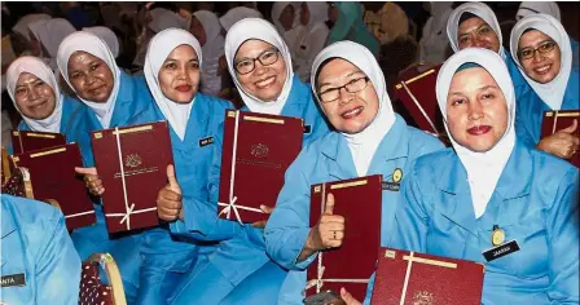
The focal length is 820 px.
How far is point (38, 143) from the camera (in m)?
3.893
